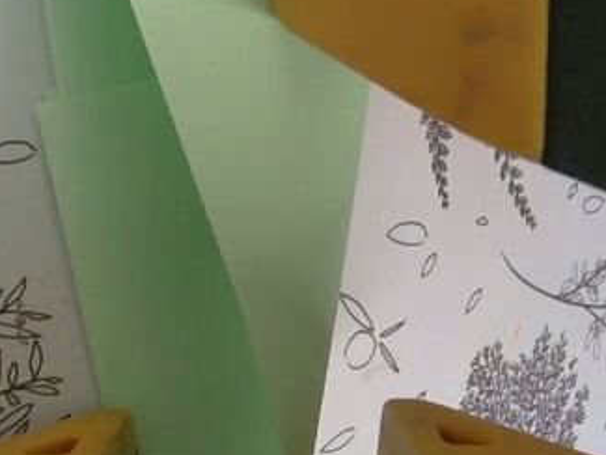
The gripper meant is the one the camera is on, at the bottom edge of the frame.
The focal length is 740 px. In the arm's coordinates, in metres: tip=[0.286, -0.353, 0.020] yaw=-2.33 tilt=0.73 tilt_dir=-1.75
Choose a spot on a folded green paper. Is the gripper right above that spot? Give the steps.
Folded green paper: at (194, 278)
Where the gripper would land: (243, 432)
Error right in the picture ≈ -0.006 m
Error up in the picture ≈ 0.021 m
Picture right, in the arm's axes = (cos(yaw), sin(yaw)) = (cos(-2.33), sin(-2.33)) = (-0.688, -0.725)
Picture up, in the arm's axes = (-sin(yaw), cos(yaw)) = (0.725, -0.688)
Move = error right * picture right + error up * picture up = -0.006 * (-0.688, -0.725) + 0.021 * (0.725, -0.688) = (0.019, -0.010) m
New position = tip + move = (0.286, -0.353) + (0.019, -0.010) = (0.305, -0.363) m
Length of the move = sqrt(0.019^2 + (-0.010)^2) = 0.021 m
Lined up (within 0.02 m)? 0.021 >= 0.02, so no
